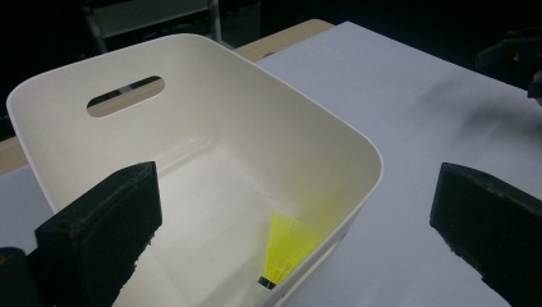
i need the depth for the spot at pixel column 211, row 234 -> 29.9 centimeters.
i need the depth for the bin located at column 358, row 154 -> 21.0 centimeters.
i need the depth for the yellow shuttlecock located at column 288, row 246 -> 24.8 centimeters.
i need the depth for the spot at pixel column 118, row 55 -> 26.6 centimeters.
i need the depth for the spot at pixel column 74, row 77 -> 25.1 centimeters.
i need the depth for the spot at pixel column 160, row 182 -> 34.0 centimeters.
